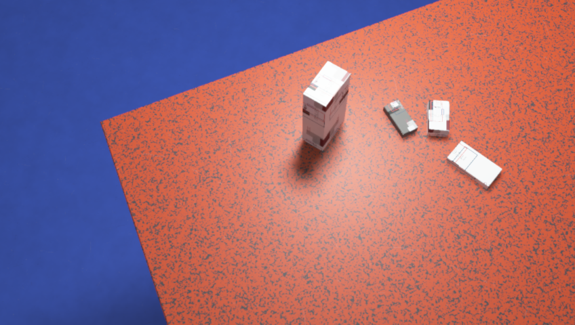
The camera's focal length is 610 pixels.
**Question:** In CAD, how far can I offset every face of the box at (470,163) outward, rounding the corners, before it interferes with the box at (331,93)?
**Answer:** 18 centimeters

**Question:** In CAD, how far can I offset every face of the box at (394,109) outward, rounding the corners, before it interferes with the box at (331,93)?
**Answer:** 7 centimeters

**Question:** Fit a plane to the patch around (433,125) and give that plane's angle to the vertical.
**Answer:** 89°

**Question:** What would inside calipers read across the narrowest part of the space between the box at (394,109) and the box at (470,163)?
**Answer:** 7 centimeters

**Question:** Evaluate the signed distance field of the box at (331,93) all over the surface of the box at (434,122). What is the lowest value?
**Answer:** 14 centimeters

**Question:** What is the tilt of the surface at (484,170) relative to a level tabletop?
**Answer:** 0°

